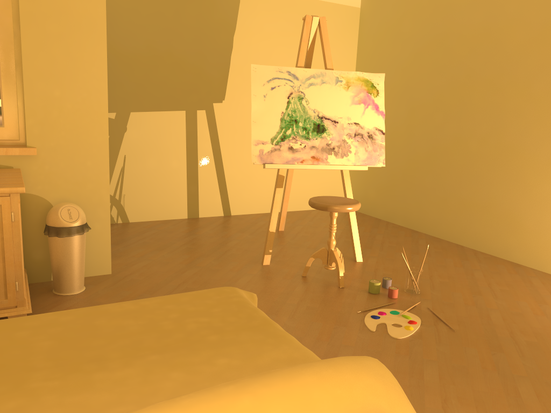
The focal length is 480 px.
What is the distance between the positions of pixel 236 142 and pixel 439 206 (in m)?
2.12

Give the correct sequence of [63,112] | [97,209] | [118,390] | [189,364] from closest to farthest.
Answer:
[118,390], [189,364], [63,112], [97,209]

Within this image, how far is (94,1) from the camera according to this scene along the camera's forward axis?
2.81 metres

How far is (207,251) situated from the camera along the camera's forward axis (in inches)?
149

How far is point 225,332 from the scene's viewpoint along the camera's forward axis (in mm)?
1511

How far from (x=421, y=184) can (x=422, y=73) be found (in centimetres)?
108

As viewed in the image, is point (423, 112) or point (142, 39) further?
point (423, 112)

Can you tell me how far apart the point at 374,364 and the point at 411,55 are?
409 cm

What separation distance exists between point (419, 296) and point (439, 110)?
213 cm

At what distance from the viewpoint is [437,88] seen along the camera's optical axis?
449 cm

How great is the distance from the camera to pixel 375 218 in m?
5.32

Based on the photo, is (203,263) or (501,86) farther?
(501,86)

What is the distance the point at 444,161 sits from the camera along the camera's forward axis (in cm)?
446

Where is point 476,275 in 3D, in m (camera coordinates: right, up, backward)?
(1.49, -0.51, -3.53)

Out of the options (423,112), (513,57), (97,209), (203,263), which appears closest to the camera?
(97,209)

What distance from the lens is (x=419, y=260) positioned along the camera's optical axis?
12.5ft

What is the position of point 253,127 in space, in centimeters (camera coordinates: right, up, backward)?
(-16, 57, -343)

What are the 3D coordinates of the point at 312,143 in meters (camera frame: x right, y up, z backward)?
(0.27, 0.46, -3.53)

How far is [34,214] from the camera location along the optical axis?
2883 mm

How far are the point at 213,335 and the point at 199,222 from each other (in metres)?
3.27

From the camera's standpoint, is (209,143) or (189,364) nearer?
(189,364)

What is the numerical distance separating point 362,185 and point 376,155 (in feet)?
6.11

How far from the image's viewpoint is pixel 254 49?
4857 mm
